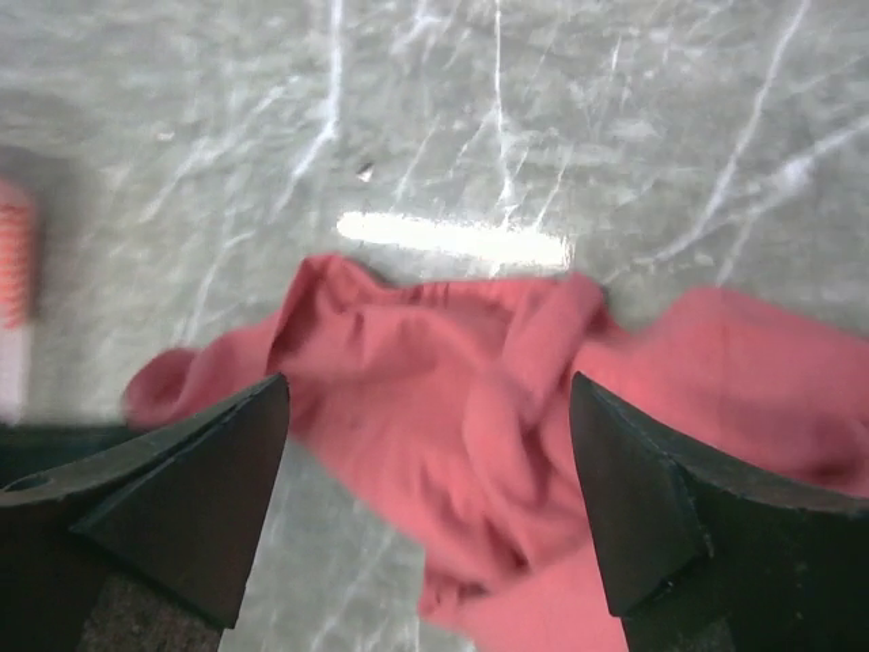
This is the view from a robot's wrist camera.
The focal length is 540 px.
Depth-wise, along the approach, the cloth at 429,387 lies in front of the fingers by 9cm.
